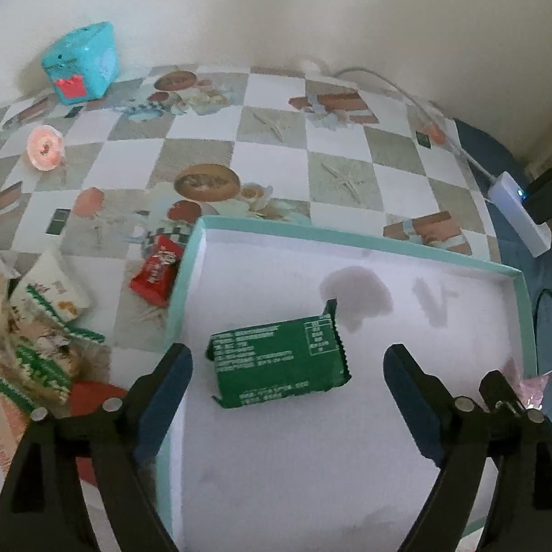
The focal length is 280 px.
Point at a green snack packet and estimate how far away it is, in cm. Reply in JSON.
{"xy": [281, 363], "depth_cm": 14.1}
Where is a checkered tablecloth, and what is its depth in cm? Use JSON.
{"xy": [269, 128], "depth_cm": 24.2}
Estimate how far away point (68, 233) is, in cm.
17.1
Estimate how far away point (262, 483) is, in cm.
13.5
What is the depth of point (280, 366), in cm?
14.1
